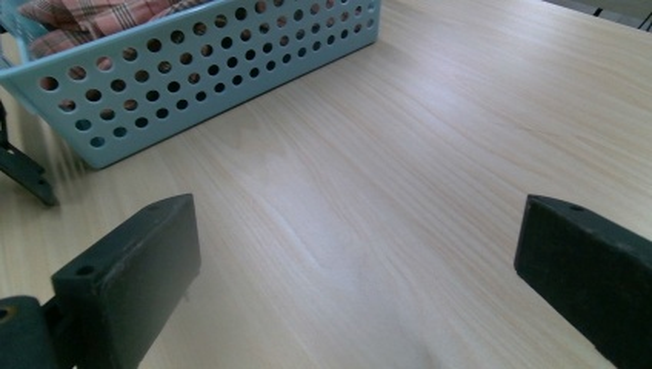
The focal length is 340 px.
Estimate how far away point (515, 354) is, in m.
0.148
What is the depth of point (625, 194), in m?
0.197
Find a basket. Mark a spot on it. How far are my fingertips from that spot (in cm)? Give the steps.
Where the fingertips would meet: pixel (351, 203), depth ≈ 11.2 cm
Basket: pixel (120, 91), depth ≈ 21.1 cm
Forward = object depth - fingertip depth = 21.1 - 11.2 = 9.9 cm
Right of the fingertips ≈ -13.9 cm
Down from the fingertips ≈ -6.5 cm
Straight-line distance = √(forward² + right² + down²) = √(9.9² + (-13.9)² + (-6.5)²) = 18.3 cm
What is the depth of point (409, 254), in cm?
18.1
